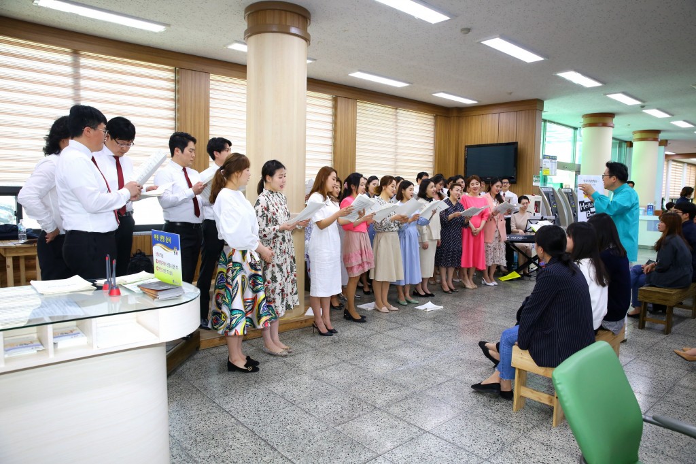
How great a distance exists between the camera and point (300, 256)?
194 inches

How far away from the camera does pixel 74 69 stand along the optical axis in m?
5.89

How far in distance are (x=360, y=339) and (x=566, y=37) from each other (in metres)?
4.67

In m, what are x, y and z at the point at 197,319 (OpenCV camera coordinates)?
(-0.67, 0.39, 2.08)

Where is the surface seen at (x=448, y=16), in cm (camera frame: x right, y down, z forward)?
(114, -244, 527)

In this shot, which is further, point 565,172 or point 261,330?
point 565,172

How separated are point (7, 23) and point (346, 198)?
14.5ft

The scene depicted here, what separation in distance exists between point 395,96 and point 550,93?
309 cm

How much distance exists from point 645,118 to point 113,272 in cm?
1358

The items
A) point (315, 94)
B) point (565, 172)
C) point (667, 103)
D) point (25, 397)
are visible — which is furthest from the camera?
point (565, 172)

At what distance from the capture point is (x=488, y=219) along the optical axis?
688cm

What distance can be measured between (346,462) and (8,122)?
18.5 feet

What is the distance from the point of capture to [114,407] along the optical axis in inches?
73.5

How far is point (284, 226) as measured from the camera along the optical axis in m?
3.78

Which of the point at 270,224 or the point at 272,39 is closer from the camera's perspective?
the point at 270,224

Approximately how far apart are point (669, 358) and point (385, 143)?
22.0 feet

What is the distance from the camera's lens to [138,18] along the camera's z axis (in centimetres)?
536

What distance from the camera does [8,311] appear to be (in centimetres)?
173

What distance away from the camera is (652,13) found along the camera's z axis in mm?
5062

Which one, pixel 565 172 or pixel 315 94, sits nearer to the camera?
pixel 315 94

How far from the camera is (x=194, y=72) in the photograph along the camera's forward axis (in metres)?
6.83

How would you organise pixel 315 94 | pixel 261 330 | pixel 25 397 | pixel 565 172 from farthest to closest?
pixel 565 172
pixel 315 94
pixel 261 330
pixel 25 397

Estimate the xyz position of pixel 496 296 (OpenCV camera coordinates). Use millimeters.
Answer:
(2016, 881, 6312)
